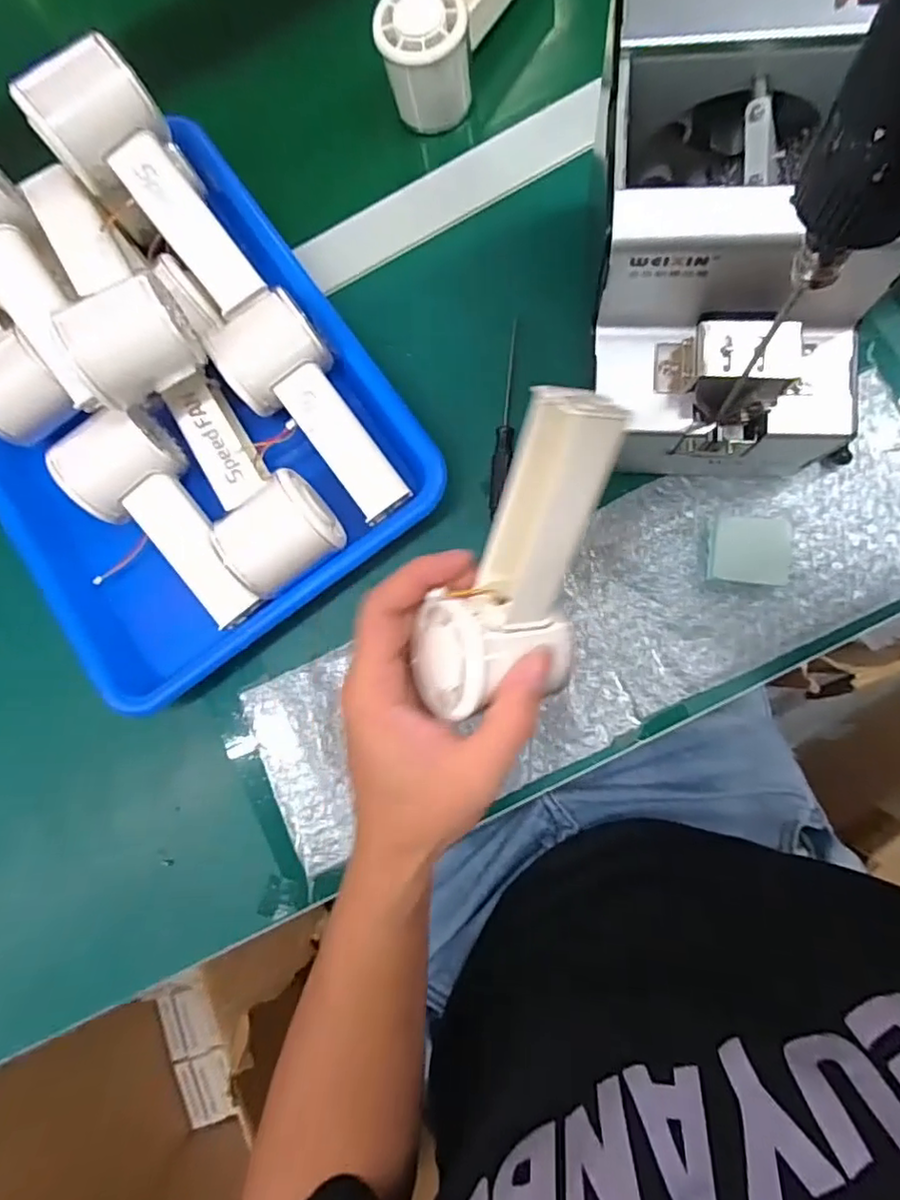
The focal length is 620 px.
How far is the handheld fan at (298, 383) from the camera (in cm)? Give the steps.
Edge pixels: (234, 309), (384, 516)
Physical size ≈ 15.5 cm
Apparent size = √((384 - 234)² + (516 - 309)²) = 256 px
Distance from the camera = focal length · physical size / apparent size = 620 · 15.5 / 256 = 37.5 cm
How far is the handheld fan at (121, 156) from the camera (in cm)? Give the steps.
Edge pixels: (53, 56), (241, 306)
Physical size ≈ 18.7 cm
Apparent size = √((241 - 53)² + (306 - 56)²) = 313 px
Distance from the camera = focal length · physical size / apparent size = 620 · 18.7 / 313 = 37.0 cm
